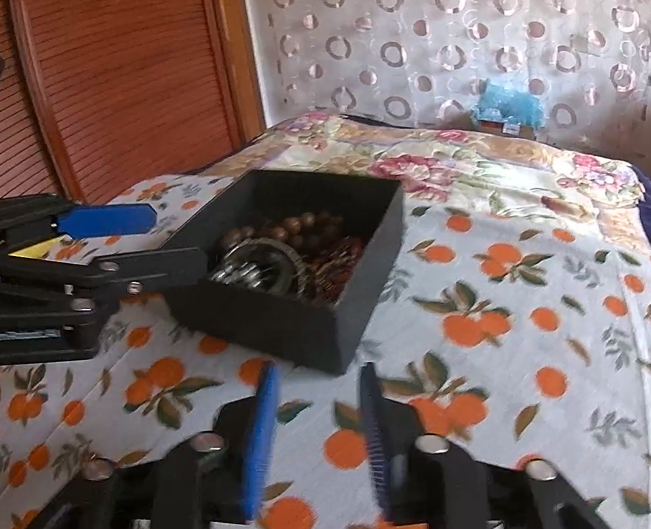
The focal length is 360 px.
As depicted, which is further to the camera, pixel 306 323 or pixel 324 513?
pixel 306 323

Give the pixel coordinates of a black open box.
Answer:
(367, 294)

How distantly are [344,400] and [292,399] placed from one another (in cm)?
2.8

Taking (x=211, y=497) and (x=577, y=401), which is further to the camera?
(x=577, y=401)

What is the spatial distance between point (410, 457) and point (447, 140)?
4.261 ft

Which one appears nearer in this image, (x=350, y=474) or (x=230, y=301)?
(x=350, y=474)

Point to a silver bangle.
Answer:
[252, 256]

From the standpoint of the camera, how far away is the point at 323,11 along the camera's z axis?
1.734 metres

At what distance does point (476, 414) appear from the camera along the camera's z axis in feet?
0.539

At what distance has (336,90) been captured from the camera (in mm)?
2029

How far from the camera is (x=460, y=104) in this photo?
5.841 feet

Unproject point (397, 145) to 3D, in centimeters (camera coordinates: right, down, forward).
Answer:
(25.2, -42.2, 122.2)

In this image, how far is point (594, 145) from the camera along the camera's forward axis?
1.480m

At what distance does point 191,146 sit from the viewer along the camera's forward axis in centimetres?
116.8

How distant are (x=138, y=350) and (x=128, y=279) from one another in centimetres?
12.3

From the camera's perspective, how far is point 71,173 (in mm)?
766

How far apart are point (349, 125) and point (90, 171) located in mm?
953

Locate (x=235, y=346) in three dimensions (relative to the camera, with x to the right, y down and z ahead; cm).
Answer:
(-5.6, 5.1, 22.0)

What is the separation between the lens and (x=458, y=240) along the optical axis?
27.7cm
